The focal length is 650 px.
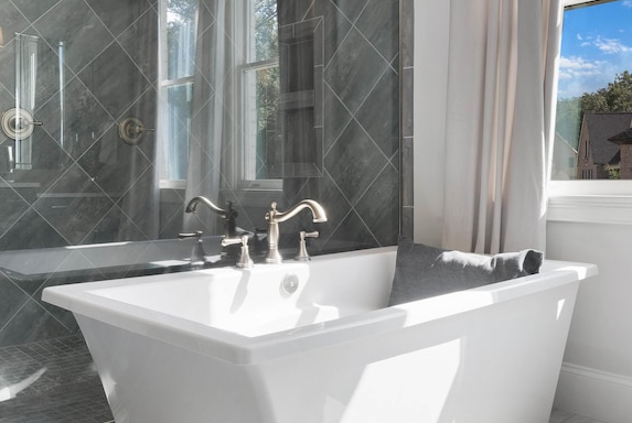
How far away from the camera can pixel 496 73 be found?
2669 mm

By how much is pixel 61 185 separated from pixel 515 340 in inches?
59.6

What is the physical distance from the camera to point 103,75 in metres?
2.14

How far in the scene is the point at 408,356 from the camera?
5.25 feet

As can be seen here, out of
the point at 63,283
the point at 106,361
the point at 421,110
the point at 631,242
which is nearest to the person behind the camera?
the point at 106,361

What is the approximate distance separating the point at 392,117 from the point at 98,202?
4.96 feet

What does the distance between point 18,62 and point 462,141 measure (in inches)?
68.2

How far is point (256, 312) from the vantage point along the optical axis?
7.48 feet

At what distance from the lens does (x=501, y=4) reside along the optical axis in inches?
104

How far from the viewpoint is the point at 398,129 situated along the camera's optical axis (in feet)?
10.3

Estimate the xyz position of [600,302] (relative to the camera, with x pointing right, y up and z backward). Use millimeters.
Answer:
(1103, -353, -2532)

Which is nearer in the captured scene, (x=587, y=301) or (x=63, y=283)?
(x=63, y=283)

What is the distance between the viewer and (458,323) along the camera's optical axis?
174cm

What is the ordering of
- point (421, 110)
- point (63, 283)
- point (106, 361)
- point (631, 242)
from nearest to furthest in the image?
point (106, 361) → point (63, 283) → point (631, 242) → point (421, 110)

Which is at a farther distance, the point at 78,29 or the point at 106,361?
the point at 78,29

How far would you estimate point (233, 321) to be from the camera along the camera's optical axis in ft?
7.25

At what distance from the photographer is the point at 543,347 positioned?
2154 mm

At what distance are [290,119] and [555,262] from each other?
1.21m

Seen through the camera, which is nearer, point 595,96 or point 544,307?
point 544,307

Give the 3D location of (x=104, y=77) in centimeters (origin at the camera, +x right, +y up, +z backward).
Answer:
(-71, 45, -214)

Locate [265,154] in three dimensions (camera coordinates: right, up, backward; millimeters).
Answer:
(-211, 236, -2686)

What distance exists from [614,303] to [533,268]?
497mm

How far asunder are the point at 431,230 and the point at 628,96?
3.25 ft
